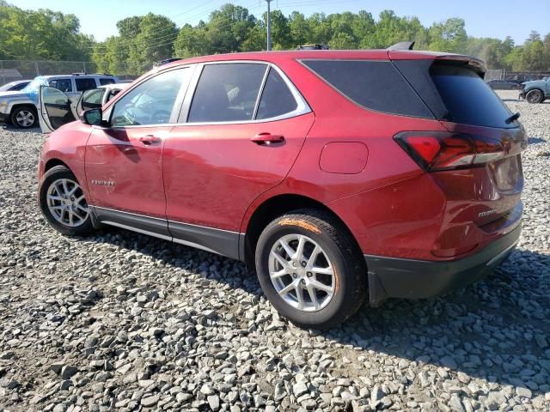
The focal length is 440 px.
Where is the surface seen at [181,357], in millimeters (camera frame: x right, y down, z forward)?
(-568, 923, 2650)

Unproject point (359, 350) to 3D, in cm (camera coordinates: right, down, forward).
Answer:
(53, 91, 272)

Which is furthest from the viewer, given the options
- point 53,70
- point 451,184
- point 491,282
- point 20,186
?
point 53,70

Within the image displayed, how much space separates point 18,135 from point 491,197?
48.7ft

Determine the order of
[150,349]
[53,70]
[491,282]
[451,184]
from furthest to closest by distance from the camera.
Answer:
[53,70]
[491,282]
[150,349]
[451,184]

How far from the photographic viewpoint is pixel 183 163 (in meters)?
3.31

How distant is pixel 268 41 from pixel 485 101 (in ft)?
111

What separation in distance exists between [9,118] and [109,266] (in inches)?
546

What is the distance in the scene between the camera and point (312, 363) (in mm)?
2594

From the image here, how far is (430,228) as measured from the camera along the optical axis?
7.67 feet

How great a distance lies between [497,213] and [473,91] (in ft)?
2.49

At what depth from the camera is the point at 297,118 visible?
2779mm

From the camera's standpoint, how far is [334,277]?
2.68 meters

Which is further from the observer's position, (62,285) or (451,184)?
(62,285)

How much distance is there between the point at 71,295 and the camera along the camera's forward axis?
3.35 meters

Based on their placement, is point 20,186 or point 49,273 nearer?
point 49,273

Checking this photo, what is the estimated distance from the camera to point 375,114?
98.9 inches

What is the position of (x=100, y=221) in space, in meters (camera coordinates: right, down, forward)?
(-1.71, 0.15, 4.26)

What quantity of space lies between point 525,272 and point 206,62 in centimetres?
319

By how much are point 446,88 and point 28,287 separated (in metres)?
3.45

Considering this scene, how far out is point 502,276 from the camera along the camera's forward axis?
3633 millimetres

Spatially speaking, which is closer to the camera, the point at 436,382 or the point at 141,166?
the point at 436,382

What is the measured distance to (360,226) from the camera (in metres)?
2.52
